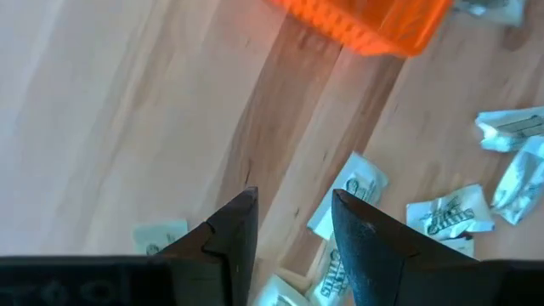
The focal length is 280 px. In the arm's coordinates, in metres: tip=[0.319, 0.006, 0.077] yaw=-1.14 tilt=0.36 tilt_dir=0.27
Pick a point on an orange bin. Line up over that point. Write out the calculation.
Orange bin: at (338, 18)
Where the gripper would land: (282, 183)
Error right in the picture ≈ 0.026 m
Error up in the picture ≈ 0.089 m
Picture right, in the arm's axes = (cos(yaw), sin(yaw)) = (cos(-1.14), sin(-1.14)) = (0.418, -0.909)
Picture up, in the arm's axes = (-sin(yaw), cos(yaw)) = (0.909, 0.418)
Move = error right × picture right + error up × picture up = 0.026 × (0.418, -0.909) + 0.089 × (0.909, 0.418) = (0.092, 0.014) m
Goal = tip + move = (0.319, 0.006) + (0.092, 0.014) = (0.411, 0.020) m
Distance to move = √(0.092² + 0.014²) = 0.093 m
Lined up before the move (within 0.02 m)? 0.093 ≥ 0.02, so no
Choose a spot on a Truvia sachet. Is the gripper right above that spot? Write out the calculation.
Truvia sachet: at (518, 192)
Where the gripper would land: (282, 183)
Error right in the picture ≈ 0.168 m
Error up in the picture ≈ -0.008 m
Picture right, in the arm's axes = (cos(yaw), sin(yaw)) = (cos(-1.14), sin(-1.14)) = (0.418, -0.909)
Picture up, in the arm's axes = (-sin(yaw), cos(yaw)) = (0.909, 0.418)
Move = error right × picture right + error up × picture up = 0.168 × (0.418, -0.909) + (-0.008) × (0.909, 0.418) = (0.063, -0.156) m
Goal = tip + move = (0.319, 0.006) + (0.063, -0.156) = (0.382, -0.150) m
Distance to move = √(0.063² + (-0.156)²) = 0.168 m
Lined up (within 0.02 m)? 0.168 ≥ 0.02, so no
